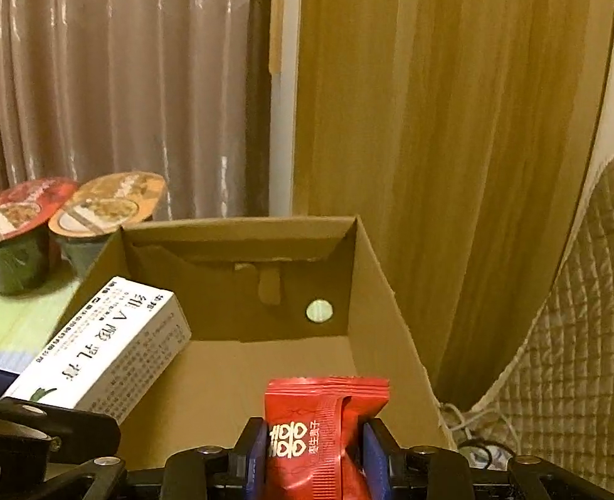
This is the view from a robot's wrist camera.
Q1. Let me know the depth of the crinkly red candy packet at <317, 461>.
A1. 12.2 centimetres, roughly.

Q2. does the spot at <416, 398> sit closer to the lens than the spot at <116, 203> does
(Y/N)
A2. Y

Q3. For my depth test, please say which of the spot at <73, 374> and the spot at <552, 333> is the farther object.
A3. The spot at <552, 333>, by depth.

